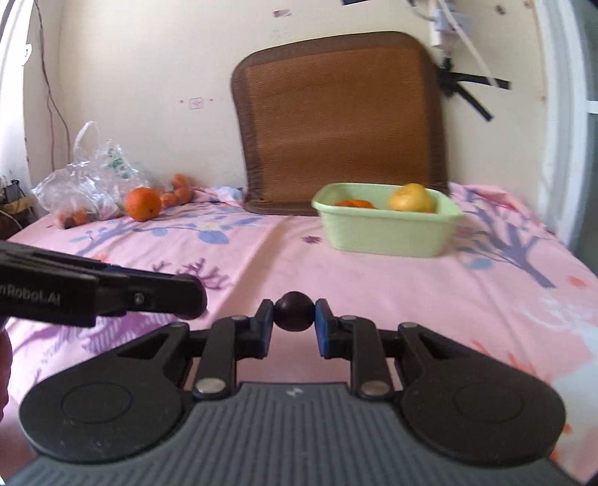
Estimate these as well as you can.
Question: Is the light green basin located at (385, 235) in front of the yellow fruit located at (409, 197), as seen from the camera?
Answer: Yes.

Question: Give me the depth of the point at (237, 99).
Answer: Roughly 49.3 cm.

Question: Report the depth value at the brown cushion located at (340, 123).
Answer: It's about 46.3 cm away.

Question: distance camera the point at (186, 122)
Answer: Approximately 54.6 cm.

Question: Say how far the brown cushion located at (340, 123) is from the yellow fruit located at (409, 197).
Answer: ~20.1 cm

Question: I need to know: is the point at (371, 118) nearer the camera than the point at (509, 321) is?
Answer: No.

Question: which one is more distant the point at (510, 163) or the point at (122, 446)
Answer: The farther one is the point at (510, 163).

